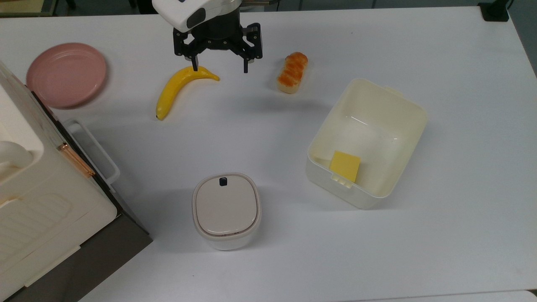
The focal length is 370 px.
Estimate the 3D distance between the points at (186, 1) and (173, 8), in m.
0.020
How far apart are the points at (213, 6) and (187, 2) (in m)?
0.036
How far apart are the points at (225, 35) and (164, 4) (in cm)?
10.9
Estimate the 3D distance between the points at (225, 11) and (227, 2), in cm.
1.3
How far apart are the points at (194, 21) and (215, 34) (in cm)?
6.4
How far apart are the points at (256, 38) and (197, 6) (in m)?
0.141
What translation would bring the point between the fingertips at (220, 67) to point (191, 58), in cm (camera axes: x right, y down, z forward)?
-4.5, -0.8, -3.9
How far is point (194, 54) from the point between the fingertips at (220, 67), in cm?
6.4
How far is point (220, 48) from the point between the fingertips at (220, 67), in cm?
6.7
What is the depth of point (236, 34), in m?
0.607
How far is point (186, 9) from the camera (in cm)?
49.3
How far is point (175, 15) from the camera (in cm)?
49.3
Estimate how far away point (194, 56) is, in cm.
67.5
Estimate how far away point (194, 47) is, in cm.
63.6
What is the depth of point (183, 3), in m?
0.495
